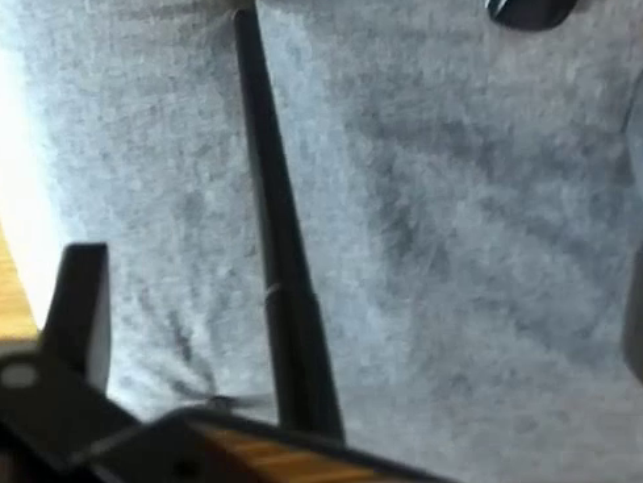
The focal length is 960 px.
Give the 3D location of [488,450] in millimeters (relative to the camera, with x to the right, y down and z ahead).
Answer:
(165, 210, 1027)

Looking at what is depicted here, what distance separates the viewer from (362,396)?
976 mm

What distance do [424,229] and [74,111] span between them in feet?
1.07

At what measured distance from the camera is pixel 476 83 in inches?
31.59

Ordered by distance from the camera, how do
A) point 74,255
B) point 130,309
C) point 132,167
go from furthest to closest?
point 130,309 > point 132,167 > point 74,255

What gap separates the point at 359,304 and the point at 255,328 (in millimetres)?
104

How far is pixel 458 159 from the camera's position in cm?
84.4

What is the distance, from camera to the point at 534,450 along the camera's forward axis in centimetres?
103.3

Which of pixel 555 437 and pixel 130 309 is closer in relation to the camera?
pixel 130 309

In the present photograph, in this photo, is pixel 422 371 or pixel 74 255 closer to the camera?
pixel 74 255

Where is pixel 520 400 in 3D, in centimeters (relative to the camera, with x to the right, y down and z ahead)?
(19.0, 15.4, 99.3)

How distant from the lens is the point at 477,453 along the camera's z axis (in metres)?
1.03

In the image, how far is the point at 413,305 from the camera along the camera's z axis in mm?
924

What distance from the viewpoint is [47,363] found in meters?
0.12

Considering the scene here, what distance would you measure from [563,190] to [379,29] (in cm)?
22.7

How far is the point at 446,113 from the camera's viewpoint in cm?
81.6

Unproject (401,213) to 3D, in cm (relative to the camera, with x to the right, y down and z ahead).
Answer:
(6.8, -2.5, 86.5)

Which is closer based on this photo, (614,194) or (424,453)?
(614,194)

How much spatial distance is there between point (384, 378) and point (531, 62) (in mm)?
342

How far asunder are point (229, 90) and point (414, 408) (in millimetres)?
384

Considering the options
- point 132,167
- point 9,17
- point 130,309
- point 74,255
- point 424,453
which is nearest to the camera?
point 74,255

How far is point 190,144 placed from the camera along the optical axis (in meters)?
0.82

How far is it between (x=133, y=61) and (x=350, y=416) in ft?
1.40
